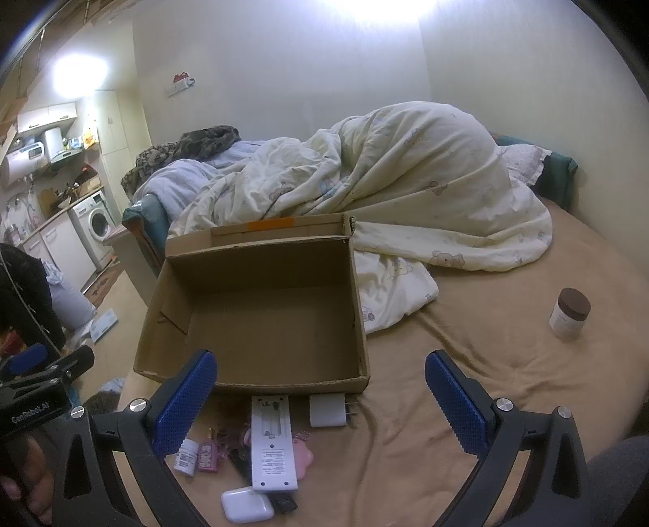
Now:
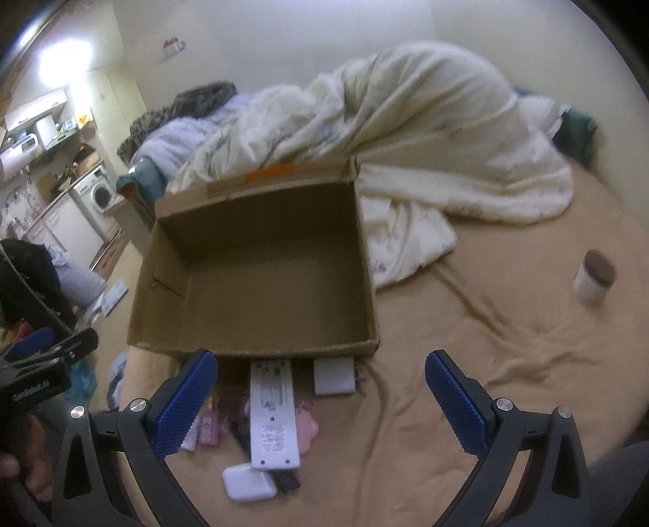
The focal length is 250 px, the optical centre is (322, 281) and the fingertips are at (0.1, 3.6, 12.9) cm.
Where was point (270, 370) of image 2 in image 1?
[269, 405]
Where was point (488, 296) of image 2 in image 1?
[468, 338]
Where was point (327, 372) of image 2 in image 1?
[321, 407]
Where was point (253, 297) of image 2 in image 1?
[254, 338]
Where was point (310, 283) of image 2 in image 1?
[306, 327]
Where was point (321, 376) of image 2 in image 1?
[315, 410]
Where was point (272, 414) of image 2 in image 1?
[271, 442]
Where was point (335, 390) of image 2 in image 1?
[329, 423]
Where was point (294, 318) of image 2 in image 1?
[291, 358]
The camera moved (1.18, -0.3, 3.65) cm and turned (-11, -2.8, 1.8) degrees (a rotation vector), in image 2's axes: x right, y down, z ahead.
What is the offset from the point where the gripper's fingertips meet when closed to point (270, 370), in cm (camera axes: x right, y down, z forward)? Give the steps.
Match in image 1: (269, 405)
Lens distortion: too large to triangulate
Estimated depth ≈ 24.7 cm
Right of the camera ≈ -5.5 cm
Down from the camera ≈ 9.4 cm
From the fingertips = (right, down, depth) − fingertips = (-5.5, 9.4, 24.7) − (0.1, 3.6, 12.9) = (-5.6, 5.8, 11.8) cm
If I closed now, would that point be between the fingertips? no
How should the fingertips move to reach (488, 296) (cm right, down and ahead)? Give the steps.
Match in image 1: (468, 338)
Lens distortion: too large to triangulate
Estimated depth ≈ 27.8 cm
Right of the camera ≈ 21.9 cm
Down from the camera ≈ 2.0 cm
From the fingertips = (right, down, depth) − fingertips = (21.9, 2.0, 27.8) − (0.1, 3.6, 12.9) = (21.8, -1.6, 14.9) cm
If I closed now, would that point be between the fingertips? no
